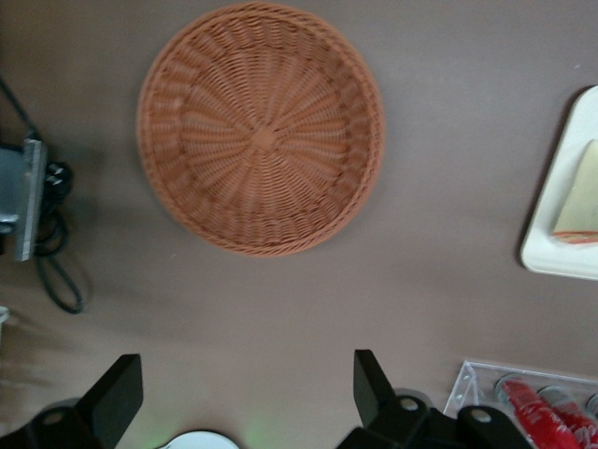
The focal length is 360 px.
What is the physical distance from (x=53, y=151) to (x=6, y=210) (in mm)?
98

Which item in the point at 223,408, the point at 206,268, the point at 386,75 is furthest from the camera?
the point at 223,408

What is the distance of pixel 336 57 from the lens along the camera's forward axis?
409 millimetres

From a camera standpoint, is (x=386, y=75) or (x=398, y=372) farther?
(x=398, y=372)

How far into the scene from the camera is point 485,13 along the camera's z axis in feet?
1.459

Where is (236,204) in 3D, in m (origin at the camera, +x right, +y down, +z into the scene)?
(-0.089, -0.034, 0.501)

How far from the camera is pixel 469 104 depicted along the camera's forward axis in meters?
0.478

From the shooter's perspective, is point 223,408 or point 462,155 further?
point 223,408

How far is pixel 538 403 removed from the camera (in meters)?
0.555

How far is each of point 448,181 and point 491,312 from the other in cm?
23.5

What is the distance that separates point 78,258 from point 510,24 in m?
0.669

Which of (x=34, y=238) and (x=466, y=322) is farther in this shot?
(x=466, y=322)

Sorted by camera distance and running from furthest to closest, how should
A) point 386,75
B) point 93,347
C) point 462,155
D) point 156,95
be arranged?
point 93,347
point 462,155
point 386,75
point 156,95

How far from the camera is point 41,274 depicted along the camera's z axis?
53.5cm

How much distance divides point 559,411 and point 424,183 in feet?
1.449

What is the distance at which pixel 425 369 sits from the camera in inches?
24.03

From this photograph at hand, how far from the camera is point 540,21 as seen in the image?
0.449 m

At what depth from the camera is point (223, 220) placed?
495mm

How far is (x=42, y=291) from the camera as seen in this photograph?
551 mm

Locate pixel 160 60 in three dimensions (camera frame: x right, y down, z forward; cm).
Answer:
(-15.7, -18.8, 40.1)

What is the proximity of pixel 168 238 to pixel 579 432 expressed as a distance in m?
0.673

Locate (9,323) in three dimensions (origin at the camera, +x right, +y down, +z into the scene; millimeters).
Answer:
(-459, 147, 567)

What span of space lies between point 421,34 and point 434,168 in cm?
17.2
